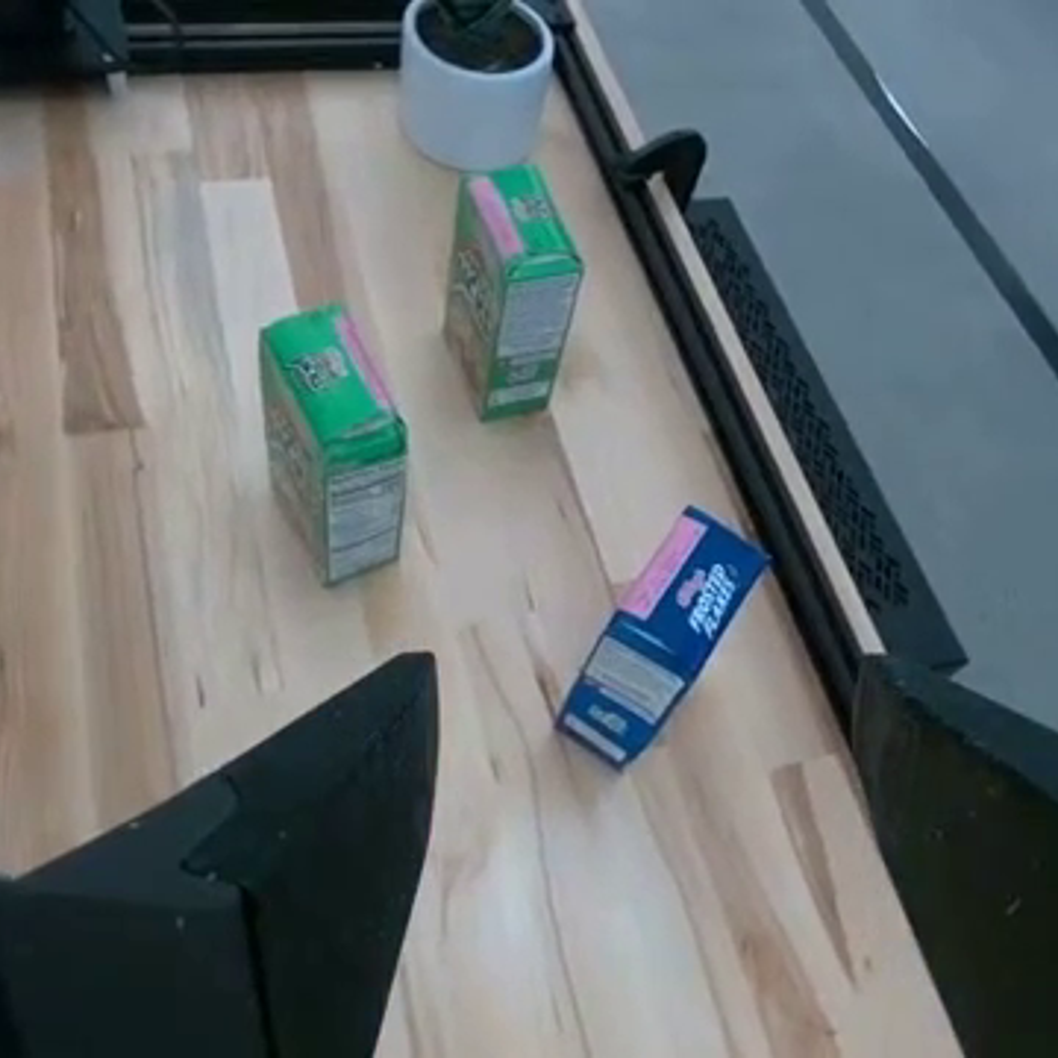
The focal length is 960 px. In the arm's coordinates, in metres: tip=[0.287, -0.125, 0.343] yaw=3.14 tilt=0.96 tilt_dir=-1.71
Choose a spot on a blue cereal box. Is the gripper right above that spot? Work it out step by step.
Blue cereal box: pixel (680, 603)
Where the gripper would land: (432, 1042)
Offset right in the image: about 0.077 m
Offset up in the image: about 0.143 m
Image right, in the arm's axes = (cos(yaw), sin(yaw)) = (cos(3.14), sin(3.14)) = (-1.000, 0.002)
Image up, in the arm's axes = (-sin(yaw), cos(yaw)) = (-0.002, -1.000)
Move = offset right * image right + offset up * image up = 0.077 * (-1.000, 0.002) + 0.143 * (-0.002, -1.000) = (-0.077, -0.143) m
Goal = tip + move = (0.287, -0.125) + (-0.077, -0.143) = (0.210, -0.268) m
Length of the move = sqrt((-0.077)^2 + (-0.143)^2) = 0.162 m
Lined up (within 0.02 m)? 0.162 >= 0.02, so no
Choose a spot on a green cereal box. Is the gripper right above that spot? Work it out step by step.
Green cereal box: pixel (333, 424)
Where the gripper would land: (432, 1042)
Offset right in the image: about -0.066 m
Offset up in the image: about 0.211 m
Image right, in the arm's axes = (cos(yaw), sin(yaw)) = (cos(3.14), sin(3.14)) = (-1.000, 0.002)
Image up, in the arm's axes = (-sin(yaw), cos(yaw)) = (-0.002, -1.000)
Move = offset right * image right + offset up * image up = -0.066 * (-1.000, 0.002) + 0.211 * (-0.002, -1.000) = (0.066, -0.211) m
Goal = tip + move = (0.287, -0.125) + (0.066, -0.211) = (0.353, -0.336) m
Length of the move = sqrt(0.066^2 + (-0.211)^2) = 0.221 m
Lined up (within 0.02 m)? 0.221 >= 0.02, so no
